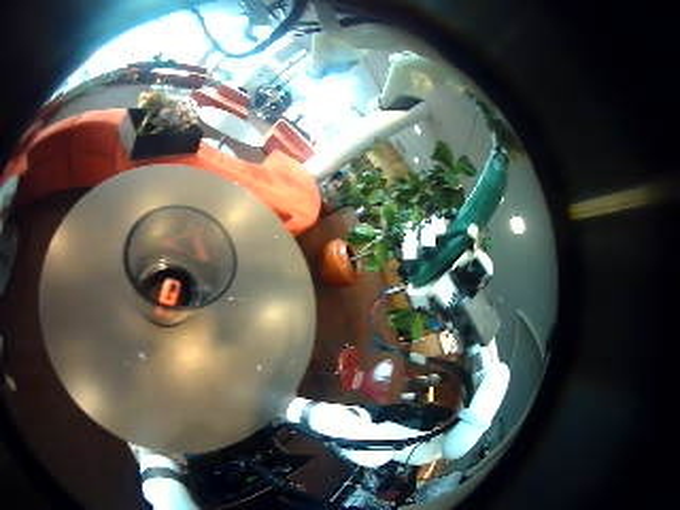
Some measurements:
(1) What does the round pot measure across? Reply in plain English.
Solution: Looks like 0.40 metres.
